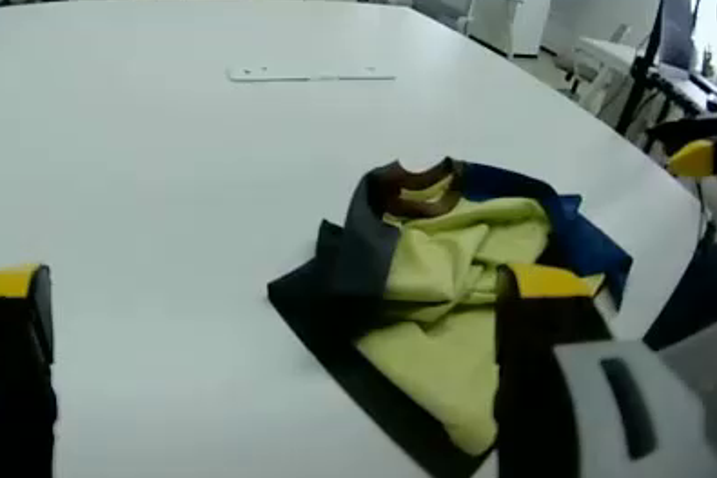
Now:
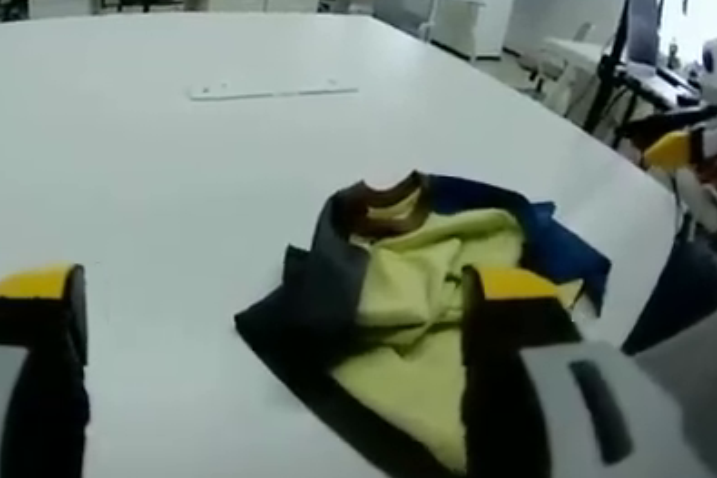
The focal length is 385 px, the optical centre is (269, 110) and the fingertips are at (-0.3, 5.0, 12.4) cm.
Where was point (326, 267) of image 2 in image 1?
[358, 243]
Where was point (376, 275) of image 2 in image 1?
[405, 252]
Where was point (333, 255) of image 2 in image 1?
[365, 232]
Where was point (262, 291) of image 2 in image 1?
[295, 262]
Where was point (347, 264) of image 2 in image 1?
[379, 241]
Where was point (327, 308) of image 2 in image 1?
[357, 281]
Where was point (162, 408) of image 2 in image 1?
[187, 373]
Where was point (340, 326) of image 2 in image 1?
[368, 299]
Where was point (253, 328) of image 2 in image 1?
[285, 296]
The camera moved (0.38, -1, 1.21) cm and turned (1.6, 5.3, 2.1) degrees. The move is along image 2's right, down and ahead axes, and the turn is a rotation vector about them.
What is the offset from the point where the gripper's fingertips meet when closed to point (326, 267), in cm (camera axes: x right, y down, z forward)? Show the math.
Match in image 1: (358, 243)
Lens distortion: too large to triangulate
Depth by eye ~ 23.5 cm
Right of the camera ~ 3.7 cm
Down from the camera ~ 10.2 cm
Offset = (right, down, depth) - fingertips = (3.7, 10.2, 23.5) - (-0.3, 5.0, 12.4) = (4.0, 5.2, 11.1) cm
Between the fingers? no
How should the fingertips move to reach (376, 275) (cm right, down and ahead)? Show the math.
Match in image 1: (405, 252)
Lens distortion: too large to triangulate
Depth by eye ~ 27.3 cm
Right of the camera ~ 8.4 cm
Down from the camera ~ 12.8 cm
Offset = (right, down, depth) - fingertips = (8.4, 12.8, 27.3) - (-0.3, 5.0, 12.4) = (8.7, 7.8, 14.9) cm
Between the fingers? no
